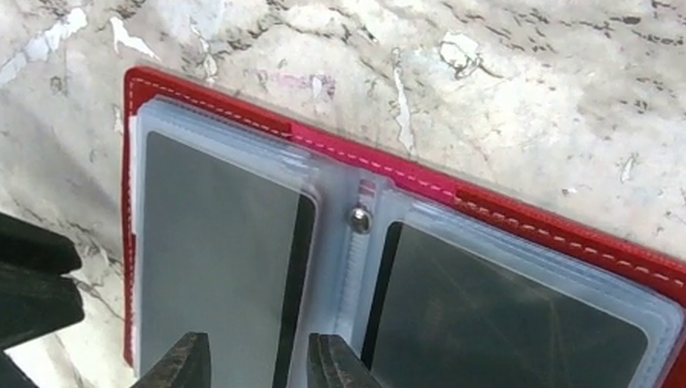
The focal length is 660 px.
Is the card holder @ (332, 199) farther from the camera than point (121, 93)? No.
